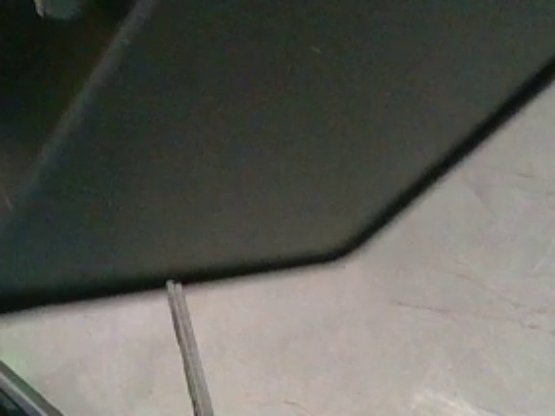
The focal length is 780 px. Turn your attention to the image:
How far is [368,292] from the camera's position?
31.9cm

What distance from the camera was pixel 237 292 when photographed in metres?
0.372

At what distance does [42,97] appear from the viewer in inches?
5.85

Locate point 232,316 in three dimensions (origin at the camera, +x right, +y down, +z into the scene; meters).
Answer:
(-0.022, 0.052, 0.376)

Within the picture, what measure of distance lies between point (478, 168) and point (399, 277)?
2.12 inches

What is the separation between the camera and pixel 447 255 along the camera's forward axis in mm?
293

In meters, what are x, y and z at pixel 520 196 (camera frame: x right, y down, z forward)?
(0.083, -0.004, 0.273)

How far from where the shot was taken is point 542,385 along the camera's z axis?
0.269 metres

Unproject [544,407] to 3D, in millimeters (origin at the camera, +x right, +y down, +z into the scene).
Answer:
(90, 67, 269)

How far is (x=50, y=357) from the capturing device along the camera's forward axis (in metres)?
0.496

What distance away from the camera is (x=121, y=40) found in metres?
0.131

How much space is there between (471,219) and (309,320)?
90 mm

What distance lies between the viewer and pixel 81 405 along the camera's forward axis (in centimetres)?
47.2

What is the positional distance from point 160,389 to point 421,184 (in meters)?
0.204

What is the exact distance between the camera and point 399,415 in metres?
0.310
